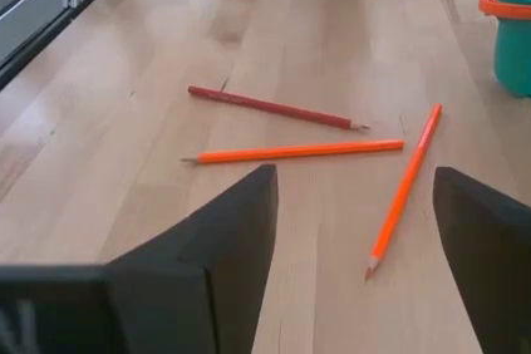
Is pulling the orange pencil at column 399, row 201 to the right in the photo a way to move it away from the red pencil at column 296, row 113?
yes
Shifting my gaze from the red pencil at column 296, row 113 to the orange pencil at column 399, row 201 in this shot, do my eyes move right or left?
right
